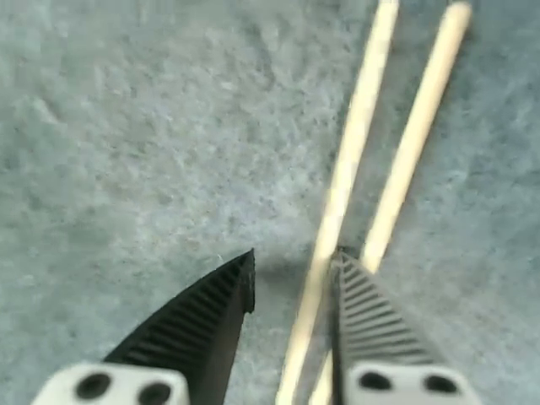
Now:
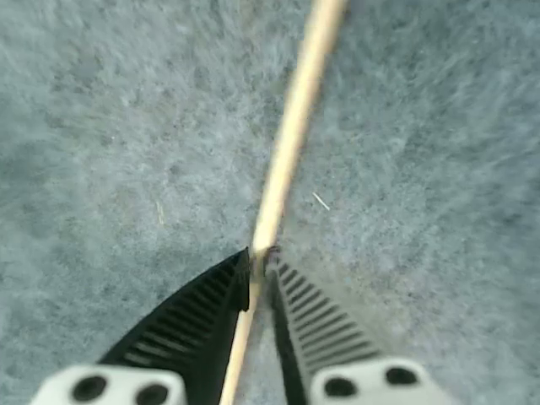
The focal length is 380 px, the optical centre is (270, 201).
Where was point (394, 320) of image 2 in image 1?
[464, 345]
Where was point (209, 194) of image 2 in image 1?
[262, 242]
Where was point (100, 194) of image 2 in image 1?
[152, 253]
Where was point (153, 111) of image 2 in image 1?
[198, 169]
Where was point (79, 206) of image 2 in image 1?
[132, 266]
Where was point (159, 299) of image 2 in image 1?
hidden
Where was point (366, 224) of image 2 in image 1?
[429, 256]
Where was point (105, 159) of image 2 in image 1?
[153, 219]
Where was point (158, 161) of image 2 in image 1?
[207, 216]
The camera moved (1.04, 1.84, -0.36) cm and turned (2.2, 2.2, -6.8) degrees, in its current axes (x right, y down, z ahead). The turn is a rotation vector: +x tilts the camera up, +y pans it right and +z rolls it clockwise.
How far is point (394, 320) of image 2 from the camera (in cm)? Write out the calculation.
Same point in image 1: (464, 345)
Lens distortion: small
Without the rotation = (464, 345) rotated by (-2.2, -2.2, 6.8) degrees = (430, 380)
Shift in y = 380 − 320 = 60 px
Pixels from centre = 380 − 201 = 179 px
Depth = (focal length × move down − pixels from centre × move ahead) ÷ shift = (380 × 1.84 − 179 × (-0.36)) ÷ 60 = (699.2 − (-64.44)) ÷ 60 = 763.64 ÷ 60 = 12.7 cm
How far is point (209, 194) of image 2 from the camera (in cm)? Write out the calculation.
Same point in image 1: (262, 242)
Lens distortion: small
Without the rotation = (262, 242) rotated by (-2.2, -2.2, 6.8) degrees = (242, 255)
Shift in y = 255 − 194 = 61 px
Pixels from centre = 255 − 201 = 54 px
Depth = (focal length × move down − pixels from centre × move ahead) ÷ shift = (380 × 1.84 − 54 × (-0.36)) ÷ 61 = (699.2 − (-19.44)) ÷ 61 = 718.64 ÷ 61 = 11.8 cm
